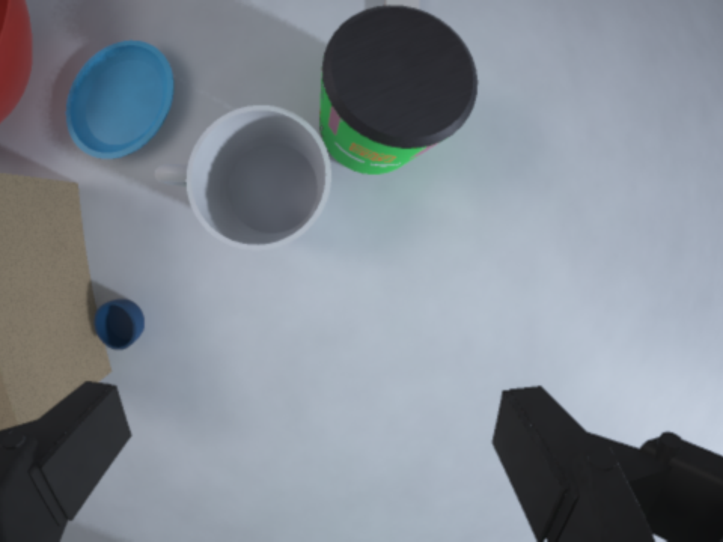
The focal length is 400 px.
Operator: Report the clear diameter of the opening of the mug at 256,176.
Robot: 7.0 centimeters.
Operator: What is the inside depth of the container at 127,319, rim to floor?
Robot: 1.7 centimeters.
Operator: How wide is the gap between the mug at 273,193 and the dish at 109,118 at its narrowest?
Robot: 4.0 centimeters.
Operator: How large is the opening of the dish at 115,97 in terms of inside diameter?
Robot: 8.5 centimeters.
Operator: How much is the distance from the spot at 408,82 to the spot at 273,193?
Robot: 13.5 centimeters.
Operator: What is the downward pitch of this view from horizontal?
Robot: 80 degrees.
